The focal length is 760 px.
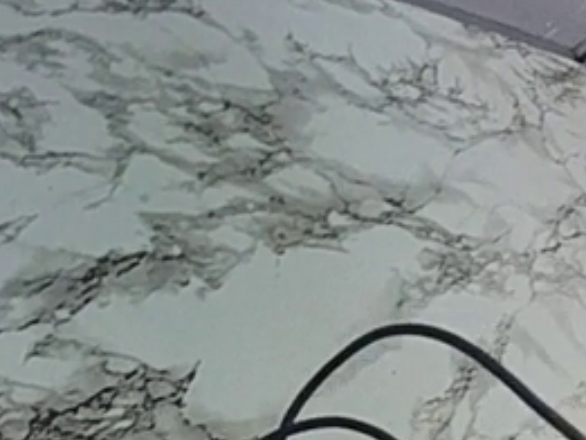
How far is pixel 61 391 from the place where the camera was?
267 mm

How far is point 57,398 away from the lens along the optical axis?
265 mm

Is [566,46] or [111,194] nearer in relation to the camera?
[111,194]

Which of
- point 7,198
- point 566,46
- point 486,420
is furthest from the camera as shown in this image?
point 566,46

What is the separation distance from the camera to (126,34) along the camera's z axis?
383 mm

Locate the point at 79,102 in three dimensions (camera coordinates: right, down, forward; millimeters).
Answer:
(-99, -54, 341)

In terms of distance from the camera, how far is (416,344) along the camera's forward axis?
1.291 feet

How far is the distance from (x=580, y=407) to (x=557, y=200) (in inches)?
7.06

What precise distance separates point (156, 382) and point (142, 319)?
0.089 feet

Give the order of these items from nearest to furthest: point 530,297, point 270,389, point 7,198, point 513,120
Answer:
1. point 7,198
2. point 270,389
3. point 530,297
4. point 513,120

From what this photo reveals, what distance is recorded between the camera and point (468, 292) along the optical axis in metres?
0.44

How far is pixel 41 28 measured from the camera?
350 millimetres

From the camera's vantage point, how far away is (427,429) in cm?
36.7

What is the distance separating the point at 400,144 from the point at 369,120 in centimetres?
2.6

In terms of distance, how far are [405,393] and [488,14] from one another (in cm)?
46.3

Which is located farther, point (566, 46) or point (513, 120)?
point (566, 46)

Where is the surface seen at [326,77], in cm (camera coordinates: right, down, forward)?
(2.1, -8.9, 46.9)

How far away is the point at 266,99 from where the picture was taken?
42.2 cm

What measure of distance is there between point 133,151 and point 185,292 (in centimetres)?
7.2

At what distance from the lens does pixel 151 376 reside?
11.57 inches

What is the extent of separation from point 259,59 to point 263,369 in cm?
19.4

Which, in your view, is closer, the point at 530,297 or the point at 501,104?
the point at 530,297

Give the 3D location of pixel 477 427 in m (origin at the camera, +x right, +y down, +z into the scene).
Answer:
(0.099, 0.111, 0.389)
